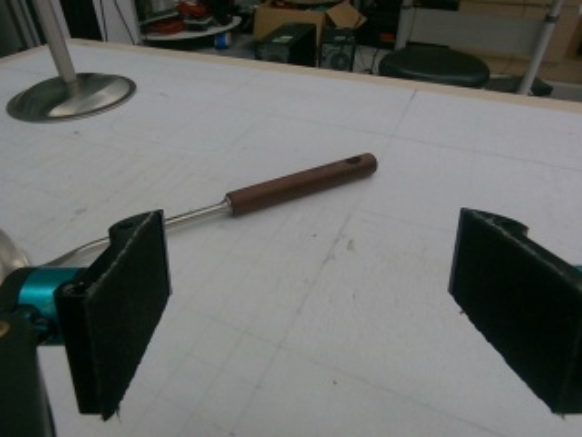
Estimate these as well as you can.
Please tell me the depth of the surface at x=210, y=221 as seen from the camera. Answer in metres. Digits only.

0.277

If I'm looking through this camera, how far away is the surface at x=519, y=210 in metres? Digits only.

0.289

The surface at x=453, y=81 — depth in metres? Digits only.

1.100

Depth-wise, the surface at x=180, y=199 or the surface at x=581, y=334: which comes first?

surface at x=581, y=334

